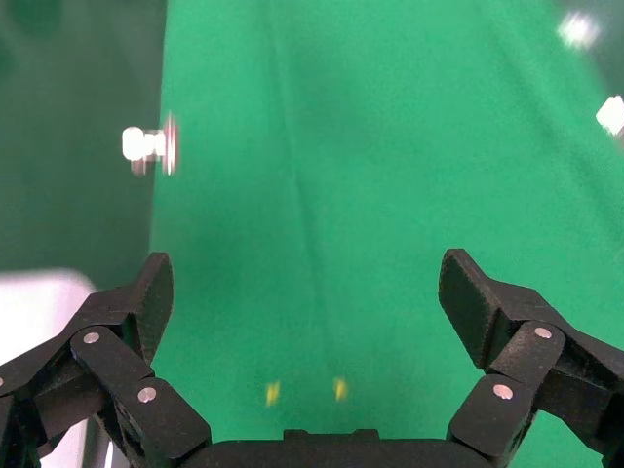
Query: does pixel <471, 243> exceed 20 cm in distance from the camera
Answer yes or no.
Result: Yes.
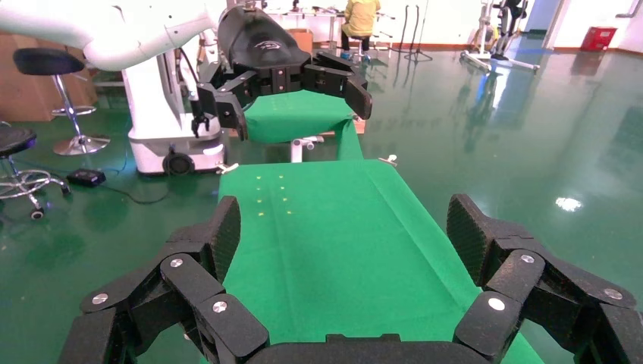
Query: does pixel <230, 155> exceed 500 cm in distance from the camera
Answer yes or no.
Result: No.
